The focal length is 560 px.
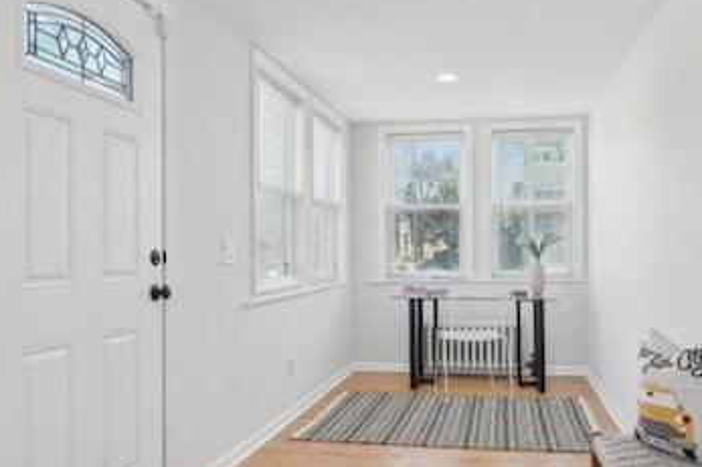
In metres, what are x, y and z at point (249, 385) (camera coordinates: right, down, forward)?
(-0.55, 0.87, 3.28)

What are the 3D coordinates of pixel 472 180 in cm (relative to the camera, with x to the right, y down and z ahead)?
(117, -50, 514)

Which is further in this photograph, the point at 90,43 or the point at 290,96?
the point at 290,96

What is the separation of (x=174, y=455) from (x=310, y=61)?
2.45 metres

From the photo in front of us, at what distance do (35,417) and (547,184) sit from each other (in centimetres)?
438

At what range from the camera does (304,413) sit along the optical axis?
13.1 feet

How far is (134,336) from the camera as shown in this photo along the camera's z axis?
92.4 inches

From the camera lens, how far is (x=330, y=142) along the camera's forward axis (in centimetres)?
504

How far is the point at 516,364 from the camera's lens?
188 inches

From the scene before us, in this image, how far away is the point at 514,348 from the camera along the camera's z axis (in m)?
4.83

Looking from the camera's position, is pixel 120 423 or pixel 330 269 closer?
pixel 120 423

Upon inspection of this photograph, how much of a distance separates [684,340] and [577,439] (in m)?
1.30

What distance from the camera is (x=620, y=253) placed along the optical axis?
3.48 meters

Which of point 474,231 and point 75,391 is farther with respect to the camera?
point 474,231

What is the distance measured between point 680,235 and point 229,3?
2.39m

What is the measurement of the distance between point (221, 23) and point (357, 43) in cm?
77

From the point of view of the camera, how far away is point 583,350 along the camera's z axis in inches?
191

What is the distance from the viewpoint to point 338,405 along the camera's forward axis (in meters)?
4.13

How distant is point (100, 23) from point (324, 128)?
277 centimetres

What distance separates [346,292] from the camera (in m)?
5.26

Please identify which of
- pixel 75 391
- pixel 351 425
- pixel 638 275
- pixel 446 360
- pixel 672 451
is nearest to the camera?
pixel 672 451

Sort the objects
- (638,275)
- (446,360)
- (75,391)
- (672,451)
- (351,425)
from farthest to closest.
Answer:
(446,360)
(351,425)
(638,275)
(75,391)
(672,451)

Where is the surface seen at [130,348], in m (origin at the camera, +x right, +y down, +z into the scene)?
(-0.85, 0.46, 2.33)
